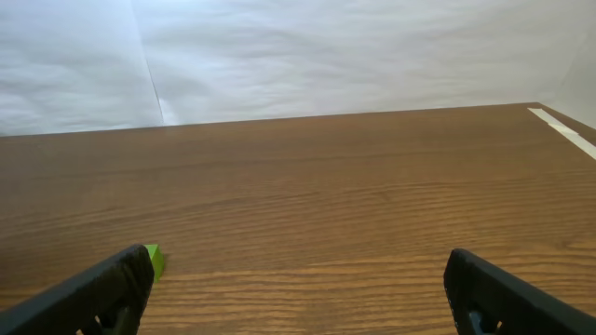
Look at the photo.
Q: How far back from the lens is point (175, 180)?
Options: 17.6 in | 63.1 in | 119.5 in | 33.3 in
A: 17.6 in
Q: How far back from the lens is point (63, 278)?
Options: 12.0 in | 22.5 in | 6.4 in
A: 12.0 in
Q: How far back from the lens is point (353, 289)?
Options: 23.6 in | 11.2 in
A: 11.2 in
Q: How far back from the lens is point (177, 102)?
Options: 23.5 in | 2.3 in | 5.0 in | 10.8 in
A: 23.5 in
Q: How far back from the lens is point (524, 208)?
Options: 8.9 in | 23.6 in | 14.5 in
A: 14.5 in
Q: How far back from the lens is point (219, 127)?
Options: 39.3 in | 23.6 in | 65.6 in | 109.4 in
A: 23.6 in
